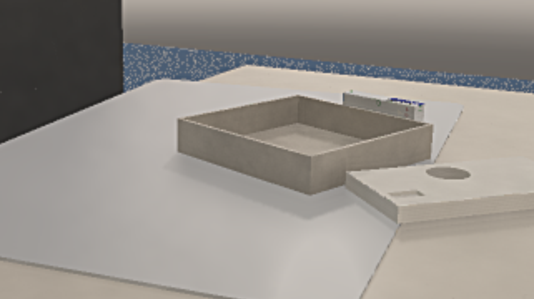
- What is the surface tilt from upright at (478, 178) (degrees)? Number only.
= 89
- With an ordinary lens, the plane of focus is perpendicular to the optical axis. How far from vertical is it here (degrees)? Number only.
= 16
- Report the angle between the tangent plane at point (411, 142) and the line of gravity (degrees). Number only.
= 0
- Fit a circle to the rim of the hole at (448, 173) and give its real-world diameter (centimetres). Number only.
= 4
